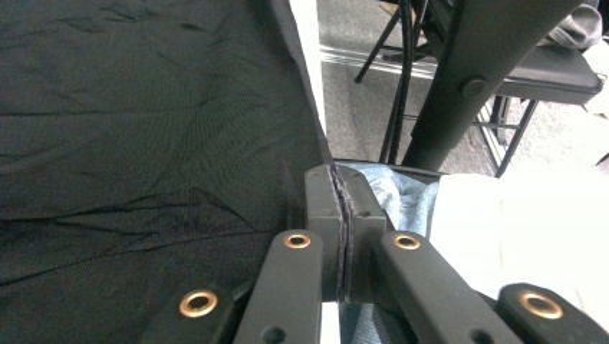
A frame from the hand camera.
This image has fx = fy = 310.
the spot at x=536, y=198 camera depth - 24.0 cm
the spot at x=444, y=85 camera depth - 31.2 cm
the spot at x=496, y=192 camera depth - 24.4 cm
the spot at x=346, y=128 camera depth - 98.3 cm
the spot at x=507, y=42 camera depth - 27.0 cm
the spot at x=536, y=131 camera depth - 116.1 cm
